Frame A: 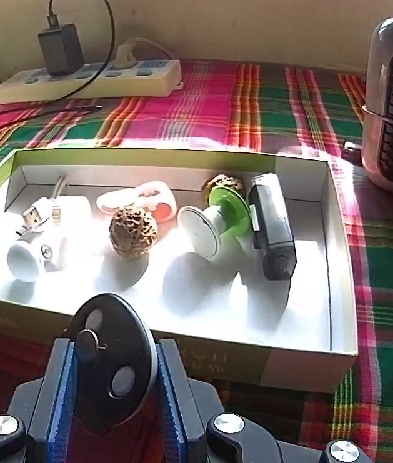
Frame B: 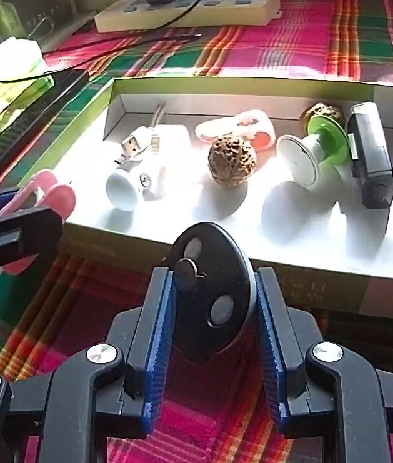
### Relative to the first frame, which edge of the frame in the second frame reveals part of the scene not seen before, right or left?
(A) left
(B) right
(A)

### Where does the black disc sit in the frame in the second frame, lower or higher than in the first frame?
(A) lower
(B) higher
(B)

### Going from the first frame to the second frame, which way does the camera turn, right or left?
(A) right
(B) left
(B)

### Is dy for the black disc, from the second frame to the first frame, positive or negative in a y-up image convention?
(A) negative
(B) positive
(A)

